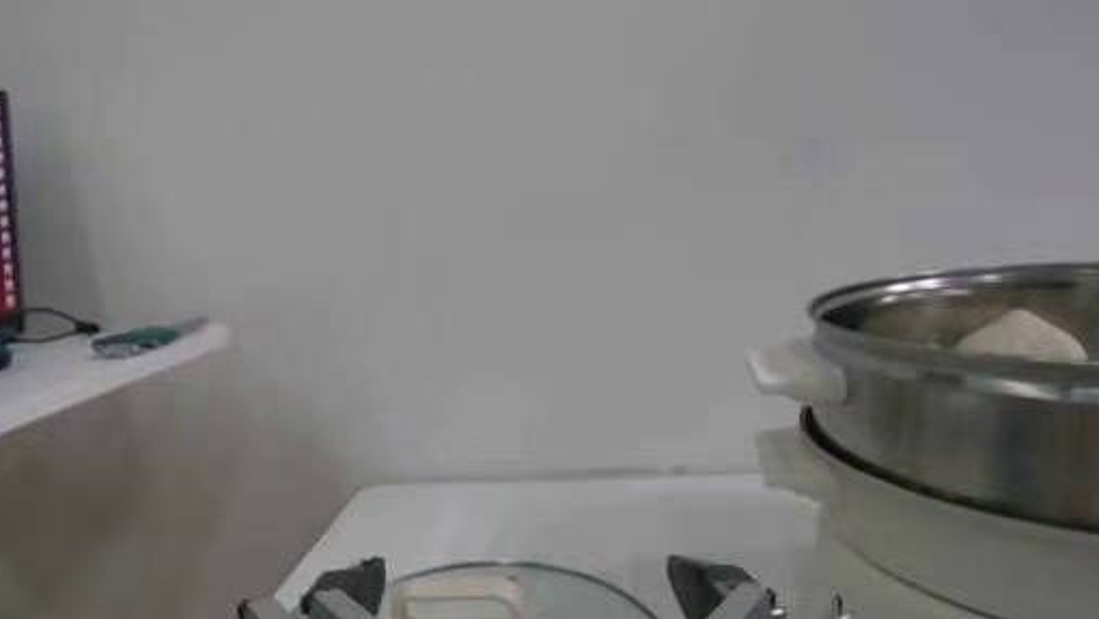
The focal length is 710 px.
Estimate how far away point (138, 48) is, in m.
0.727
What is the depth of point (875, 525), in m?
0.363
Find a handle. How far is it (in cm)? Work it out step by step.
Position in the image: (794, 374)
Endpoints: (752, 376), (842, 369)
Size in pixels = sqrt((842 - 752)^2 + (376 - 369)^2) = 90 px
Actual size ≈ 4.7 cm
Depth = focal length * actual size / size in pixels = 710 * 4.7 / 90 = 37.1 cm
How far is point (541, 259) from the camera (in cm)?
72.2
